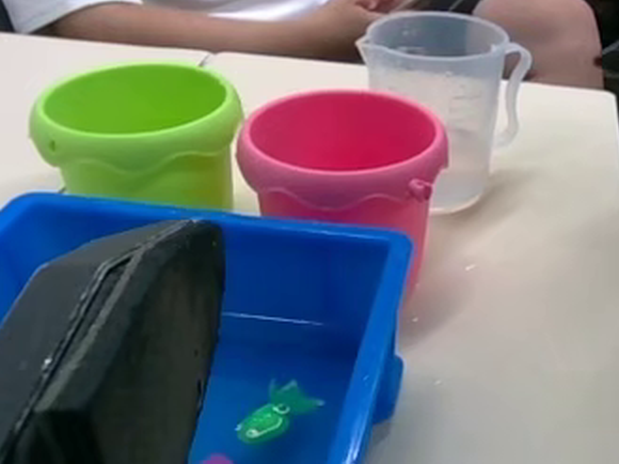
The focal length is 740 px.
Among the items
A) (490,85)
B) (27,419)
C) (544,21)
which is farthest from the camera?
(544,21)

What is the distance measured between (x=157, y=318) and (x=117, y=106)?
422 millimetres

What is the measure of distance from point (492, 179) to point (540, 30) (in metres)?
0.415

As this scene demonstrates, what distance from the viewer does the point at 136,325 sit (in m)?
0.070

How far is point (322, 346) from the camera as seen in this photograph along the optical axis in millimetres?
361

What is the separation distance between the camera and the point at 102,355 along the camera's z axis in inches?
2.54

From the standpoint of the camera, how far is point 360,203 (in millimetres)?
362

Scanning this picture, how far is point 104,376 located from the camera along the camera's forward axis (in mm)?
63

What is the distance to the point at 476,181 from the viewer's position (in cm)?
49.2

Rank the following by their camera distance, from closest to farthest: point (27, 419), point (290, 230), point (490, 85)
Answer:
point (27, 419) → point (290, 230) → point (490, 85)

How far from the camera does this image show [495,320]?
40.2 centimetres

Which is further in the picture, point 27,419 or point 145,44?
point 145,44

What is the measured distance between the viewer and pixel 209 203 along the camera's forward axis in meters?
0.437

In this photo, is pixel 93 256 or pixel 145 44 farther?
pixel 145 44

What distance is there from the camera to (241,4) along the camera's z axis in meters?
0.980

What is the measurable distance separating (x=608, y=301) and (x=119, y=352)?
0.394 metres

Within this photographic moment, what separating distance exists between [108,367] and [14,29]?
93.6 centimetres

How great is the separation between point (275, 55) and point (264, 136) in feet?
1.800

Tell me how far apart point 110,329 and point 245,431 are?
26.4 centimetres

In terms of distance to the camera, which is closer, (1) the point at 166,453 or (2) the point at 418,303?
(1) the point at 166,453

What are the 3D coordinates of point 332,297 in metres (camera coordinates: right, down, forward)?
(0.011, 0.031, 0.346)

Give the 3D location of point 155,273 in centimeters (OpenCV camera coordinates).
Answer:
(-1.5, 0.4, 7.6)

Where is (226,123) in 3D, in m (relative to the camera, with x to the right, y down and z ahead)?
(-0.044, -0.059, 0.419)
